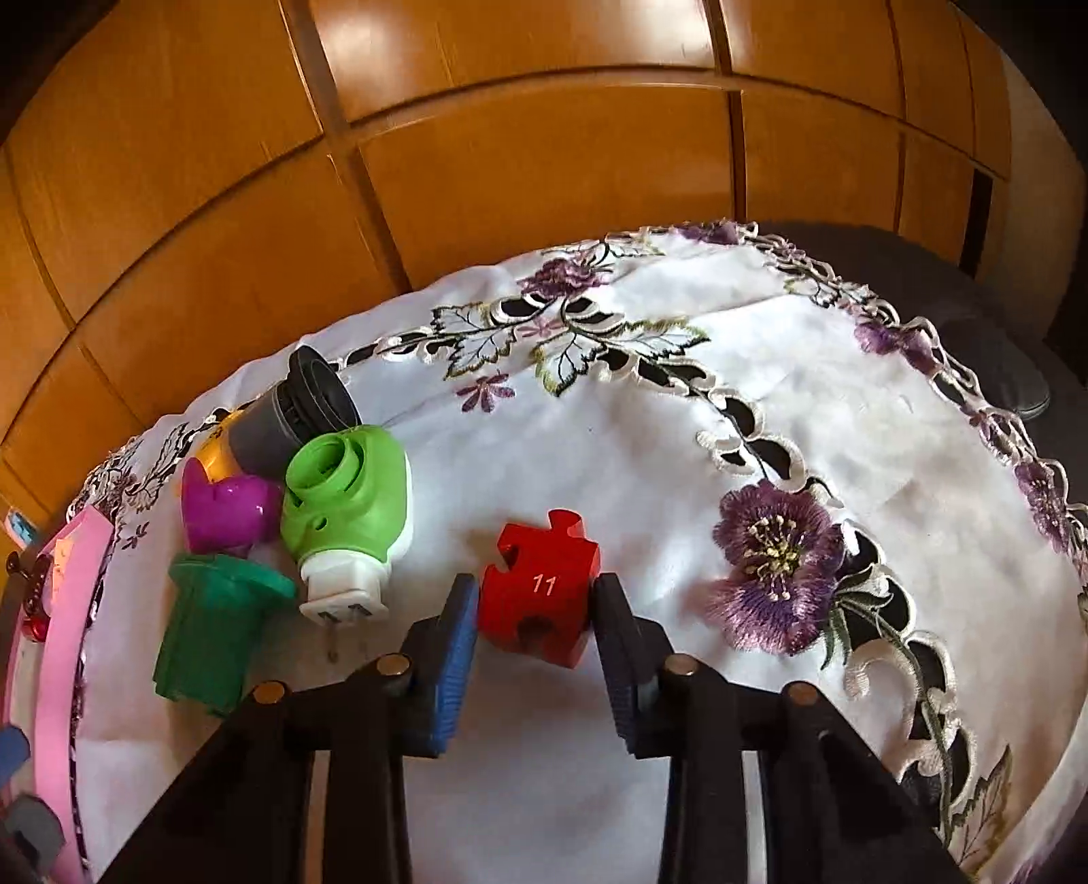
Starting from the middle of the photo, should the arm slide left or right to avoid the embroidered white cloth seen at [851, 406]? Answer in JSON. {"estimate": "left"}
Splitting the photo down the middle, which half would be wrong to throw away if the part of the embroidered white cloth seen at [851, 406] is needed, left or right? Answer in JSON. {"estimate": "right"}
